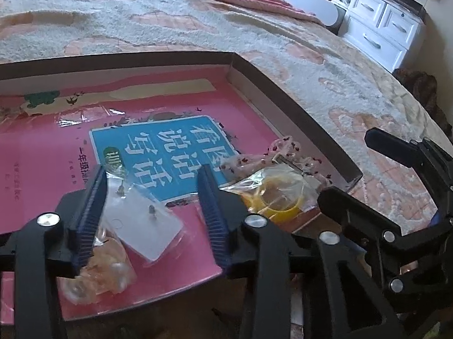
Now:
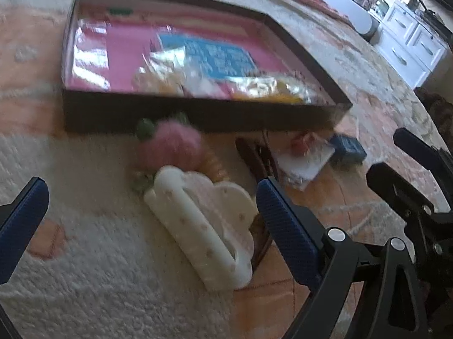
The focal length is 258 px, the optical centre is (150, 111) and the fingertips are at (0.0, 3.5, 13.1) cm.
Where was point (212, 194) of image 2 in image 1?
out of view
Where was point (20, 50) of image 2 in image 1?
out of view
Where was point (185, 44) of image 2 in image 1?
[130, 140]
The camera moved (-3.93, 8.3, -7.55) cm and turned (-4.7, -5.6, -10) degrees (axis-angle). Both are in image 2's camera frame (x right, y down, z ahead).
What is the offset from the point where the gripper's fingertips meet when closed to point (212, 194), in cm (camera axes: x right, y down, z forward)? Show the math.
In image 1: out of view, so can't triangulate
Estimated depth ~ 13.1 cm
Right of the camera ~ 3.3 cm
Down from the camera ~ 4.5 cm
Offset = (right, down, depth) - fingertips = (3.3, 4.5, 13.1) - (0.0, 3.5, 13.1) = (3.3, 1.0, 0.0) cm
If I closed now, would that point be between the fingertips? maybe
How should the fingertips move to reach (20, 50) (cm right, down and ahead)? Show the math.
In image 1: out of view, so can't triangulate
Estimated depth ~ 22.5 cm
Right of the camera ~ -12.8 cm
Down from the camera ~ -5.9 cm
Offset = (right, down, depth) - fingertips = (-12.8, -5.9, 22.5) - (0.0, 3.5, 13.1) = (-12.8, -9.4, 9.4) cm
If I closed now, would that point be between the fingertips? no
